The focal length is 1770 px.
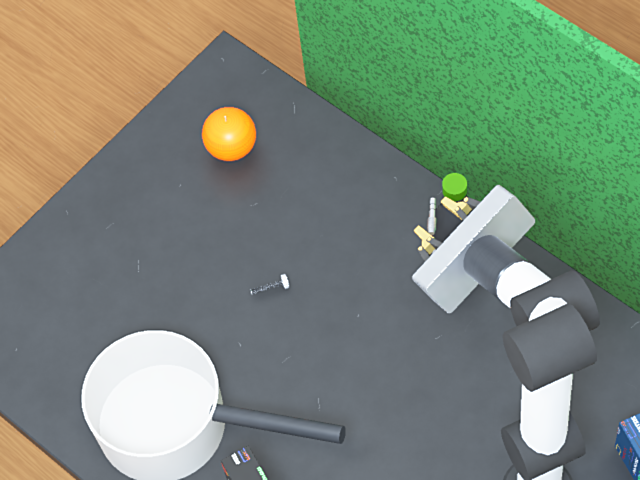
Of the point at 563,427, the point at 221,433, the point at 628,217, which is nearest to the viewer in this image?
the point at 563,427

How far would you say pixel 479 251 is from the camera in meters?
1.98

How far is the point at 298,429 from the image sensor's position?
213.3 centimetres

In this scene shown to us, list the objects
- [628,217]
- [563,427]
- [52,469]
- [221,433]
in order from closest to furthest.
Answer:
[563,427] < [221,433] < [628,217] < [52,469]

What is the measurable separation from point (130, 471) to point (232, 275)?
31.1 cm

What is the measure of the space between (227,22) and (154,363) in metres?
1.42

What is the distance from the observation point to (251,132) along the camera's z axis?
2419mm

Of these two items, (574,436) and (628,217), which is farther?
(628,217)

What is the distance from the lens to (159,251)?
239.6cm

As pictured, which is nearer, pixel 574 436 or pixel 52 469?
pixel 574 436

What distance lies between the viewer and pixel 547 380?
179.7cm

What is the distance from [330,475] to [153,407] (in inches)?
9.77

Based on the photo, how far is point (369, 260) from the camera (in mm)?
2367

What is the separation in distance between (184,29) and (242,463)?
5.516 feet

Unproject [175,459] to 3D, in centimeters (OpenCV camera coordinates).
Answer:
(-17.8, 27.0, 217.7)

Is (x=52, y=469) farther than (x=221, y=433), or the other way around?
(x=52, y=469)

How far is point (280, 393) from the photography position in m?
2.28

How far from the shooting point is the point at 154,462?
7.118 ft

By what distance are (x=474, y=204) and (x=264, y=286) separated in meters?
0.40

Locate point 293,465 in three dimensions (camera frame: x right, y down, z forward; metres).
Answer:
(-0.033, 0.284, 2.233)

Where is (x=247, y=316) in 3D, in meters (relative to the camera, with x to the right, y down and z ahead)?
(-0.096, 0.101, 2.339)

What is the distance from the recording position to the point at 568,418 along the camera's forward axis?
200.3 centimetres

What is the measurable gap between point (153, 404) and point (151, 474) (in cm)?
11.0
